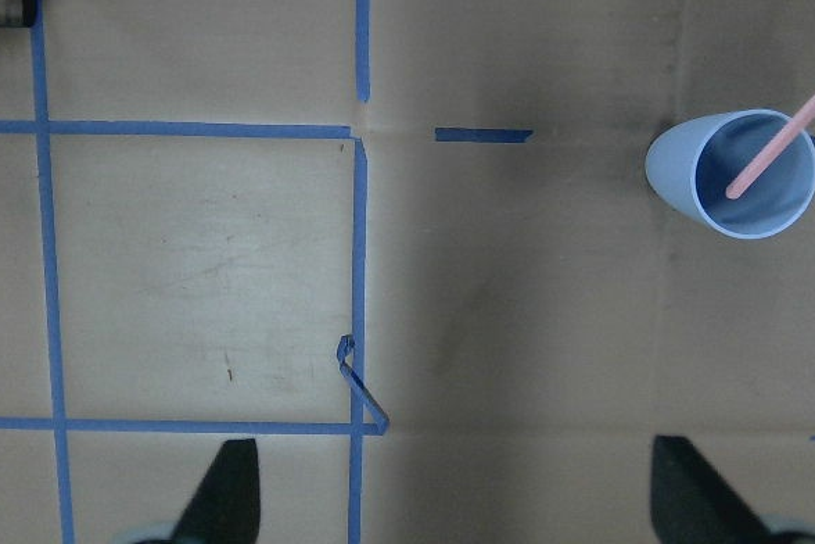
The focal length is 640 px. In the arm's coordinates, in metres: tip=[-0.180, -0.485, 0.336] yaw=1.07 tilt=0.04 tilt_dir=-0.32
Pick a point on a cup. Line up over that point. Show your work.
Cup: at (677, 176)
Where the gripper would land: (421, 223)
Error right in the picture ~ 0.161 m
Error up in the picture ~ 0.041 m
Picture right, in the arm's axes = (cos(yaw), sin(yaw)) = (cos(1.07), sin(1.07)) = (0.480, 0.877)
Picture up, in the arm's axes = (-sin(yaw), cos(yaw)) = (-0.877, 0.480)
Move = error right * picture right + error up * picture up = 0.161 * (0.480, 0.877) + 0.041 * (-0.877, 0.480) = (0.041, 0.161) m
New position = tip + move = (-0.180, -0.485) + (0.041, 0.161) = (-0.139, -0.324) m
Distance to move = sqrt(0.041**2 + 0.161**2) = 0.166 m
Lined up to begin with (within 0.02 m)? 0.166 >= 0.02, so no
